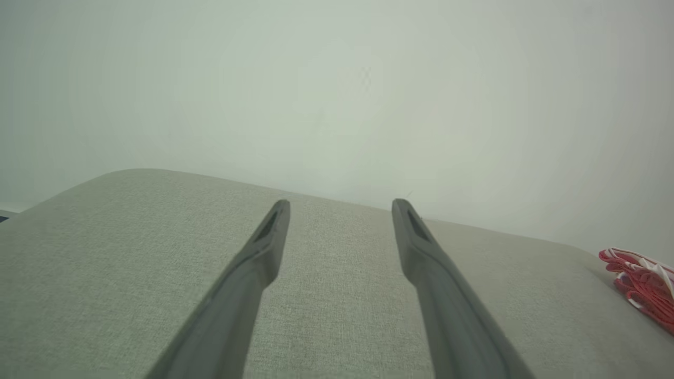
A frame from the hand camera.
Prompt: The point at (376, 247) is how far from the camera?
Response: 36.2 centimetres.

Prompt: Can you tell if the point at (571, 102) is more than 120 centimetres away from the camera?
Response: No.

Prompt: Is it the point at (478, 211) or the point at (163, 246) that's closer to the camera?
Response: The point at (163, 246).

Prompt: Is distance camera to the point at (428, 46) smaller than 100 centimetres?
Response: Yes.

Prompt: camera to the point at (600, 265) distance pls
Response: 52.3 centimetres.

